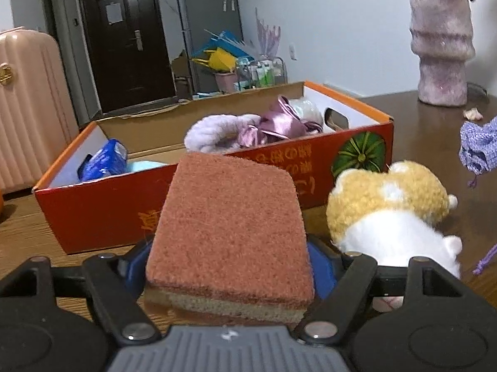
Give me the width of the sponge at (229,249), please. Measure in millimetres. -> approx. 65 mm
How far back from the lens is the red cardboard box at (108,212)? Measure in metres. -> approx. 0.245 m
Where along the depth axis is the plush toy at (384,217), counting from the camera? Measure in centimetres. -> approx. 16.7 cm
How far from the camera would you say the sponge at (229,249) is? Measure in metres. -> approx. 0.124 m
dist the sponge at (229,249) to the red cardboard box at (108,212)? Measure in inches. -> approx. 6.2 in
